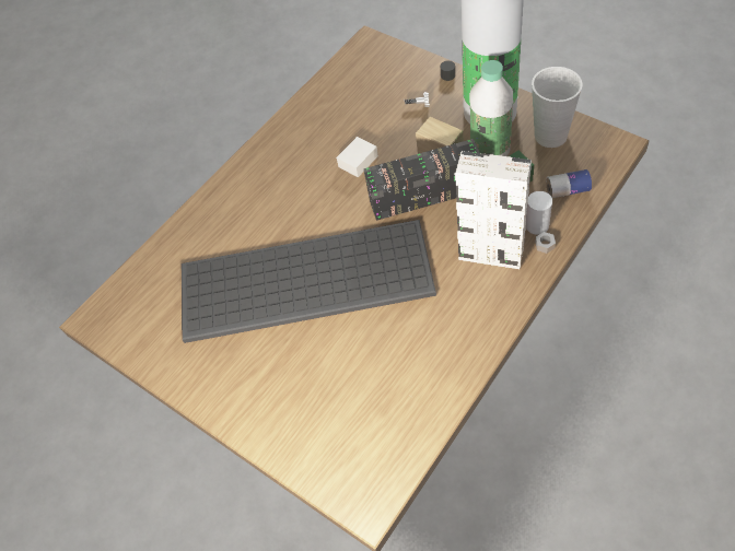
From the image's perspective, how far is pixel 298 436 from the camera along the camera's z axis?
0.982 metres

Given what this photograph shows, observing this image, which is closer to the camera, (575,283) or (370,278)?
(370,278)

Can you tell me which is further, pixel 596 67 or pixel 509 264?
pixel 596 67

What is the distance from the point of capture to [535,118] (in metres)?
1.160

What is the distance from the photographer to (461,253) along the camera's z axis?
42.57 inches

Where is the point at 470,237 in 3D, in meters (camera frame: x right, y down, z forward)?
(0.143, -0.052, 1.043)

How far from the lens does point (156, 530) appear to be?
1646mm

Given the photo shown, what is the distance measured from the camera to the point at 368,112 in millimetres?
1281

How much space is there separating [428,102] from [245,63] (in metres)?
1.319

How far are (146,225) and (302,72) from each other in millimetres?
687

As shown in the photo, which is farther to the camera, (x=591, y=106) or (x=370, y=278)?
(x=591, y=106)

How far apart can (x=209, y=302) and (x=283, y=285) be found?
0.107 metres

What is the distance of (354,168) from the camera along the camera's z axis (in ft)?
3.909

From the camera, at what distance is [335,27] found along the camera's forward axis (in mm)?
2468

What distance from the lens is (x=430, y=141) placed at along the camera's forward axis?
116.6cm

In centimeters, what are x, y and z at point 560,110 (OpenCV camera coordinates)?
(28.6, -24.4, 111.1)

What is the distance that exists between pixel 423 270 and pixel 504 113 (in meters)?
0.263
